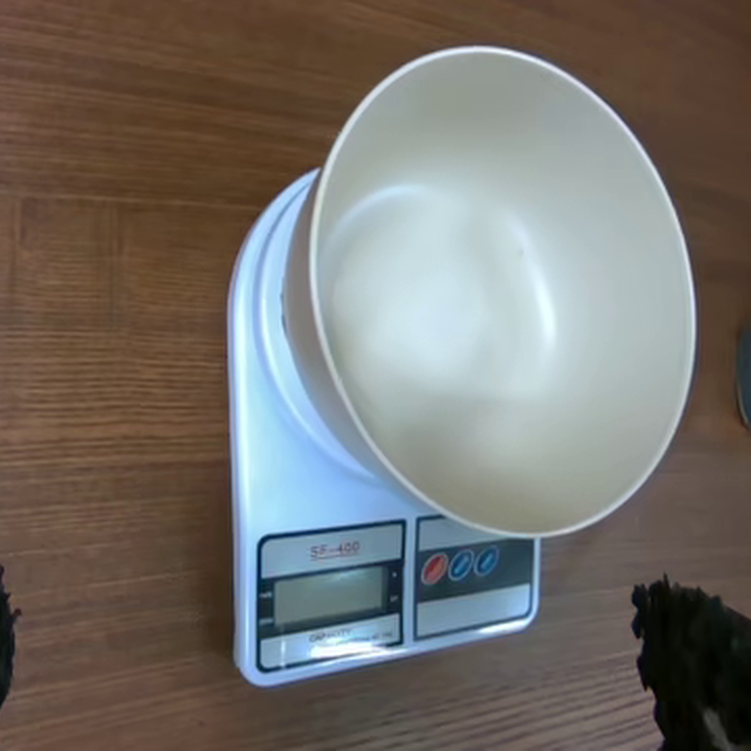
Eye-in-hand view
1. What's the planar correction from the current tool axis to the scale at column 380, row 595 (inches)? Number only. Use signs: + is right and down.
(0.7, 5.5)
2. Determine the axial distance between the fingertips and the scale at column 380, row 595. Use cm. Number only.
14.8
